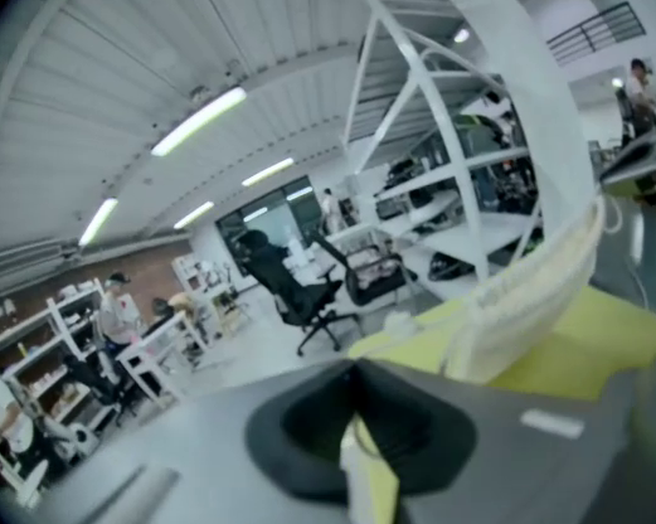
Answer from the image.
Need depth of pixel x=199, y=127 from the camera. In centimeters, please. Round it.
209 centimeters.
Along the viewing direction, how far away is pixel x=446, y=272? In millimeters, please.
1357 millimeters.
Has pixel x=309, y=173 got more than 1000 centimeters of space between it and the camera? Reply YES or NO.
NO.
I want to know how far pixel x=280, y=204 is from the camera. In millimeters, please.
5057 millimeters.
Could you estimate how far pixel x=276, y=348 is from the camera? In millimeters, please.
1978 millimeters.
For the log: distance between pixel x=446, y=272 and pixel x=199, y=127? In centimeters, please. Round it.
345 centimeters.
